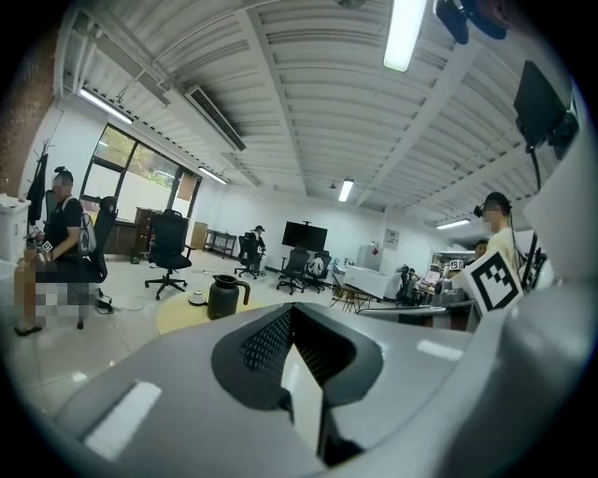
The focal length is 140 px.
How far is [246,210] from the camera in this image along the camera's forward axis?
4818mm

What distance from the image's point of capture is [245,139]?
246.9 cm

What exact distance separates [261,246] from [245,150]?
2385mm

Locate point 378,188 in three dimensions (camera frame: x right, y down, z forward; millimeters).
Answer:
(2122, -1283, 3199)

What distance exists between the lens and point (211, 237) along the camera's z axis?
487.9 centimetres

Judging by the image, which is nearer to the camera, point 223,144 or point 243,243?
point 223,144

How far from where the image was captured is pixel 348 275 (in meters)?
1.87

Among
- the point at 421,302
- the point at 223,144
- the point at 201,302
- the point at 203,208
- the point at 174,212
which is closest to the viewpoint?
the point at 201,302

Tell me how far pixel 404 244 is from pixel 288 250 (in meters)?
3.75

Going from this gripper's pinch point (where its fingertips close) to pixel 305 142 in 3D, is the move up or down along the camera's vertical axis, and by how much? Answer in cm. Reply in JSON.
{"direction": "up", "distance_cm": 180.8}

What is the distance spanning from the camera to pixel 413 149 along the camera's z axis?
1.64 m

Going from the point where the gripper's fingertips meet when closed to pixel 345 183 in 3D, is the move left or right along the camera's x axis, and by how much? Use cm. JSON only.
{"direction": "right", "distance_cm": 98.2}

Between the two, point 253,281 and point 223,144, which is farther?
point 253,281

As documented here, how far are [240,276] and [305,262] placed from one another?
1650 mm

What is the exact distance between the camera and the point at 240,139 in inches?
85.10

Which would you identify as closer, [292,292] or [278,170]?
[292,292]

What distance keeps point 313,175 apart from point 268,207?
6.451 ft

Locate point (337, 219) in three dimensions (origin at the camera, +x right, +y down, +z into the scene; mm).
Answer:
(1333, -584, 4365)

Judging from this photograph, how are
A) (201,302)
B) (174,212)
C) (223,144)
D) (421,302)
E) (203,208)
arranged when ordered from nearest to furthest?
(201,302) < (174,212) < (223,144) < (421,302) < (203,208)

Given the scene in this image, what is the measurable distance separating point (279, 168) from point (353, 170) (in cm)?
184.6

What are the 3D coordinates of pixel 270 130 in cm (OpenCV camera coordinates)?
(-44.7, -191.5, 212.4)

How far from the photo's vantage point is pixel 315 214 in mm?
4481

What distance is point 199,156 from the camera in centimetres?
342.2

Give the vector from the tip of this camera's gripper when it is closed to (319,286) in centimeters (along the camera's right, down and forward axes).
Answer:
(66.0, 133.0, 379.7)

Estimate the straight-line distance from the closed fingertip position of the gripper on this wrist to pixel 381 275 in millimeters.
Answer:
1874

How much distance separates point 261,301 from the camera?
234.8cm

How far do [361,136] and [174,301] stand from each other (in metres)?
2.81
